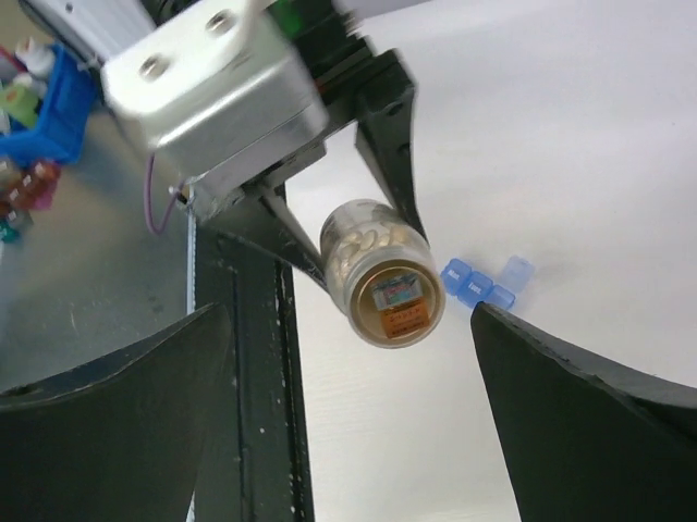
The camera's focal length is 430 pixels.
Measured left/right from the fingertips, the pill bottle at pixel <383, 282> sits 13 millimeters right.
From the lens, the pill bottle at pixel <383, 282> is about 164 millimeters away.
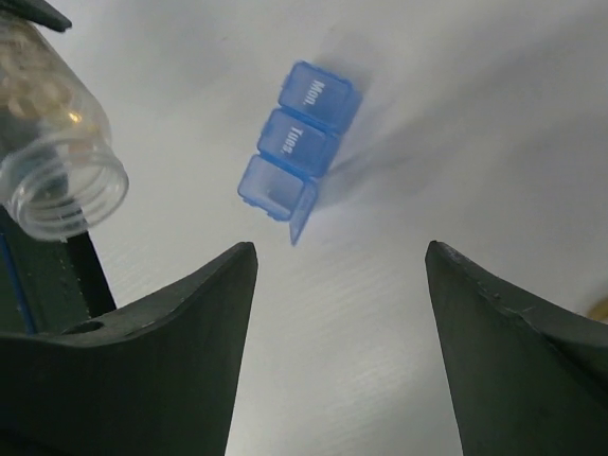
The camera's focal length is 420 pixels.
Measured left/right from the fingertips, the bottle at pixel <65, 180> sits 87 millimeters left.
From the lens, the bottle at pixel <65, 180> is about 130 millimeters away.
